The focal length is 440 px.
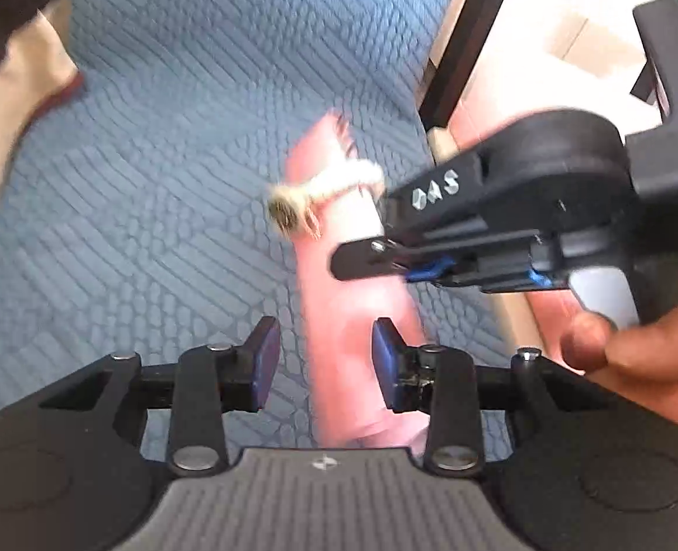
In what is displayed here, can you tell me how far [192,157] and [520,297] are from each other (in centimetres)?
29.6

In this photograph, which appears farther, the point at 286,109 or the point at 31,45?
the point at 286,109

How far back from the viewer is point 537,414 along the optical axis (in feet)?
0.230

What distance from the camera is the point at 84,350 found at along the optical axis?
0.718 feet

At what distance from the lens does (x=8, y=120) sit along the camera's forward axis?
0.881 ft

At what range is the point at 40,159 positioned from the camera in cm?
27.7

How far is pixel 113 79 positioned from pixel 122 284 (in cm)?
22.4

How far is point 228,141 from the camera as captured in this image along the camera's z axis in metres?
0.348

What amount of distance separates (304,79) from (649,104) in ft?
1.720

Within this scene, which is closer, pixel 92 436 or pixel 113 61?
pixel 92 436

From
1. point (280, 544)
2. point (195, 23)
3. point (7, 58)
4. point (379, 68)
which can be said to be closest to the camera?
point (280, 544)

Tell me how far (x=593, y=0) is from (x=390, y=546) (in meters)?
0.558

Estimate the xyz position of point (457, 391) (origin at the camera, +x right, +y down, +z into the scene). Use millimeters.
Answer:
(23, 23, 82)

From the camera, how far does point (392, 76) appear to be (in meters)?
0.417

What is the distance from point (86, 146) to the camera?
0.297m

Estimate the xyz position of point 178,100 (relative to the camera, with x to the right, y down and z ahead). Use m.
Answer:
(-0.148, -0.158, 0.358)

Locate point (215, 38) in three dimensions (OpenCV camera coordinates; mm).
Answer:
(-120, -226, 365)

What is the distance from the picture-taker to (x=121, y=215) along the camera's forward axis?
0.276 meters

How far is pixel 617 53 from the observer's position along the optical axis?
52.1cm

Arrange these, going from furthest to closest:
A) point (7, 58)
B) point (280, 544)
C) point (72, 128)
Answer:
point (72, 128) > point (7, 58) > point (280, 544)

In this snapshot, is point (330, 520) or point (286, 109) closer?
point (330, 520)

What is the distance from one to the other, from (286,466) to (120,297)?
8.85 inches

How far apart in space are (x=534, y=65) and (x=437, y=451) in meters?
0.472
